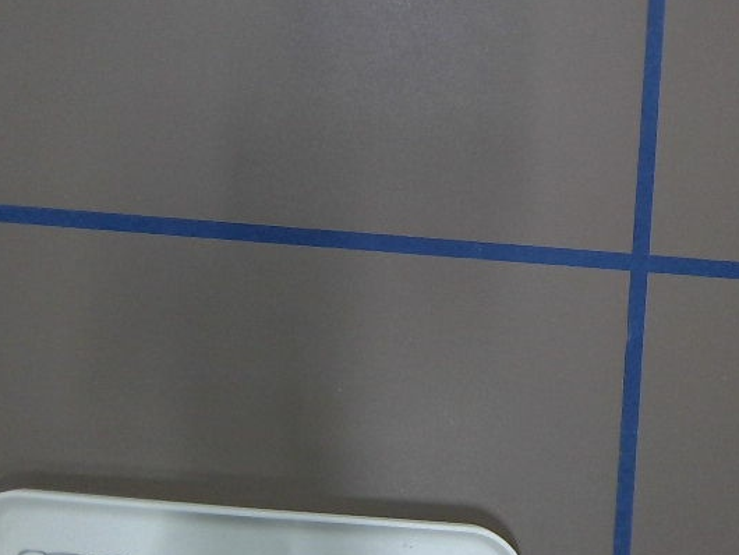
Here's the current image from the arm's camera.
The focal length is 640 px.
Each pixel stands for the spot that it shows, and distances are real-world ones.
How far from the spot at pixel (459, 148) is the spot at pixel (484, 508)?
about 8.0in

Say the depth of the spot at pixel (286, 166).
about 14.4in

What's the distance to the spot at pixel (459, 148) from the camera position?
about 14.4in

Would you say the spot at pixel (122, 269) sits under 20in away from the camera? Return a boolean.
true

